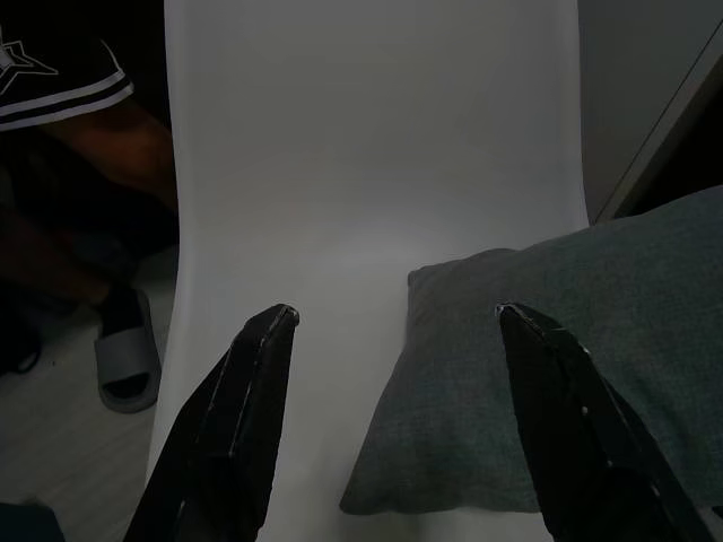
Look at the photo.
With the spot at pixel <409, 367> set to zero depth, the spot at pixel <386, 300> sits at 6 inches.
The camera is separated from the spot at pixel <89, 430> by 34 inches.
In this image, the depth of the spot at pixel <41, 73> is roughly 18 inches.
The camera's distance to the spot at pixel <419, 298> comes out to 16 inches.
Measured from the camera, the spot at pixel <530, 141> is 18 inches away.
